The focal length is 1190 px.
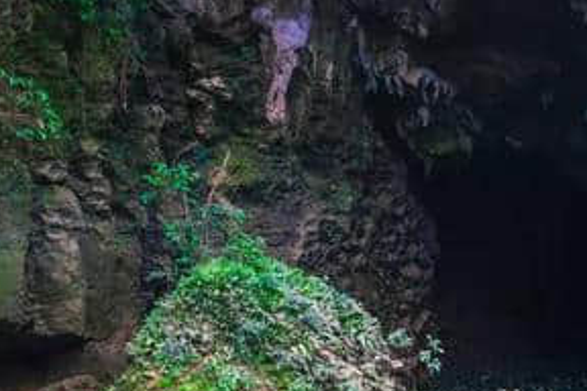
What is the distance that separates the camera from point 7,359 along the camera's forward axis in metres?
10.3

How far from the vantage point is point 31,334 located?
33.0ft

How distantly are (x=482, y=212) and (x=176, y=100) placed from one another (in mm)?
8113

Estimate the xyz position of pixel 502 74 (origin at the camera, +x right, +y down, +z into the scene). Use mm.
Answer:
(2612, -1513, 14707)

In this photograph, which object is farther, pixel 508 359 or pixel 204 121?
pixel 508 359

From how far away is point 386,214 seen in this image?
47.5 ft

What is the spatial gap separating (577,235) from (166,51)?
32.6 ft

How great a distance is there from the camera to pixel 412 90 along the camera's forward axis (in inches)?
553

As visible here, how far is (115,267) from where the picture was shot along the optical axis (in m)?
10.9

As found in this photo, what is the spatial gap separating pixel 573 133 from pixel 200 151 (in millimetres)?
5459

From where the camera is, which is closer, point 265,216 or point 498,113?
point 265,216

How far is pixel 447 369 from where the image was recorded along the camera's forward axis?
16.4 metres

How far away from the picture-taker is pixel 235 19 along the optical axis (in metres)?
12.5

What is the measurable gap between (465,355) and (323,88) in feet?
19.5

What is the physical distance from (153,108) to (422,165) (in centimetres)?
474

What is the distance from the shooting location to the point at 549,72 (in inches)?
579

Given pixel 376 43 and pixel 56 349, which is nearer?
pixel 56 349

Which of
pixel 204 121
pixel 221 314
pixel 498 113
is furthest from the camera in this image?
pixel 498 113

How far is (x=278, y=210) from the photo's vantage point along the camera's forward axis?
12.8 m

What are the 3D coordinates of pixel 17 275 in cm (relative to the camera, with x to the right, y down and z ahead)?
(-218, 63, 981)

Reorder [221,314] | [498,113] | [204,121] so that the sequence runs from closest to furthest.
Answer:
[221,314] → [204,121] → [498,113]

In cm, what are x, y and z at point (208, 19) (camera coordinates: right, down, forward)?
(-88, -183, 1238)

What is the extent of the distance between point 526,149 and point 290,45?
4.64 meters
